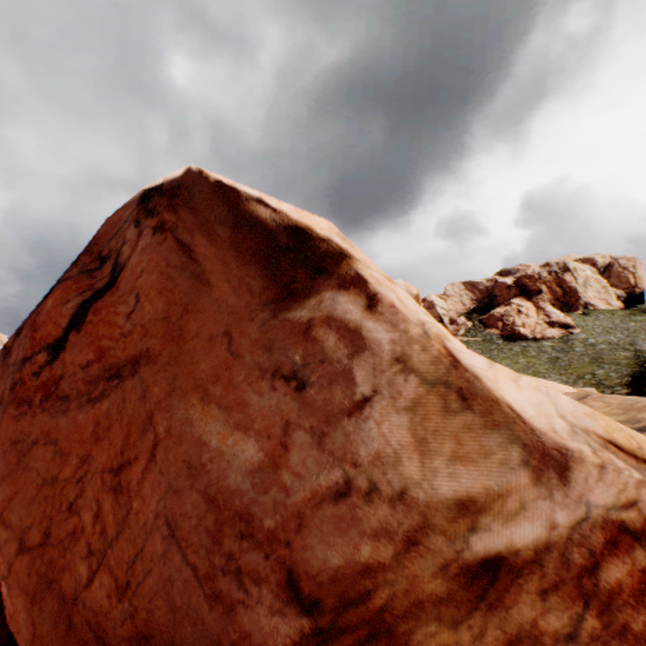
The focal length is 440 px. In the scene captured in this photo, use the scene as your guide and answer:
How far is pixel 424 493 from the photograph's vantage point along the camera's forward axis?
4.15 metres

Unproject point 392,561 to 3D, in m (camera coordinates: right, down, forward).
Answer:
(0.64, 2.22, 3.96)

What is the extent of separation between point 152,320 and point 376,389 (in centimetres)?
339

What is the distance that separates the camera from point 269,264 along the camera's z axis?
5623mm

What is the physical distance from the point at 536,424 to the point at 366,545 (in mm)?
2000

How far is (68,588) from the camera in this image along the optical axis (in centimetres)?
563

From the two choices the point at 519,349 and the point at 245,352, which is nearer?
the point at 245,352

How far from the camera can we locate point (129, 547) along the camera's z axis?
5048 millimetres

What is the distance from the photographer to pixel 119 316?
21.1 feet

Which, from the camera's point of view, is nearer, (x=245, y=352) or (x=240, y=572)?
(x=240, y=572)

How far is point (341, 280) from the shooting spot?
204 inches

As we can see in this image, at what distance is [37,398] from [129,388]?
2.15 meters

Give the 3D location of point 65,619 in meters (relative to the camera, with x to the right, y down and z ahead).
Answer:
(-3.61, 4.15, 5.50)

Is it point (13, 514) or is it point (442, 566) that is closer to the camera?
point (442, 566)

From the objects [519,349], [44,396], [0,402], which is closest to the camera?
[44,396]

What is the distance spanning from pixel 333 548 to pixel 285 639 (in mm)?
940

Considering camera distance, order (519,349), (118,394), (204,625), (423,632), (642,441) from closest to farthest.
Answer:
(423,632), (204,625), (642,441), (118,394), (519,349)

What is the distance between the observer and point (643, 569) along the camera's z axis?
4.05 meters

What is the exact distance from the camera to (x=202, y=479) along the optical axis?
473cm

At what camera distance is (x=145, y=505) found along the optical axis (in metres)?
5.06

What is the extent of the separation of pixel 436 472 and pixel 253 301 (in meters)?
2.92

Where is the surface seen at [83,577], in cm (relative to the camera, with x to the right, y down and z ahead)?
(-330, 350, 547)

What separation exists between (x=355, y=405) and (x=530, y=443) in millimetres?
1654
